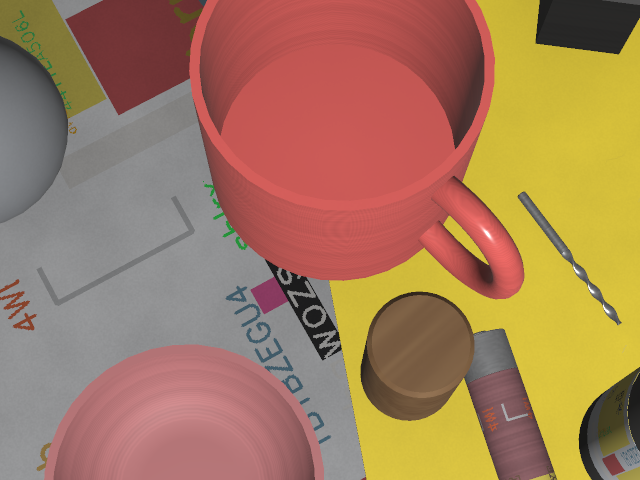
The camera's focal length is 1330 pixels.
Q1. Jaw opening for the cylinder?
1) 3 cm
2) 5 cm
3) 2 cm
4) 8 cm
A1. 1)

